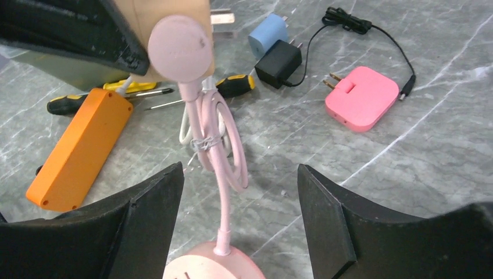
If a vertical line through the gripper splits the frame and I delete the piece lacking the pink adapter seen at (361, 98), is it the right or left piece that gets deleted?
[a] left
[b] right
a
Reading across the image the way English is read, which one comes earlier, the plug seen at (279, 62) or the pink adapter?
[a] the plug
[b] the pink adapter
a
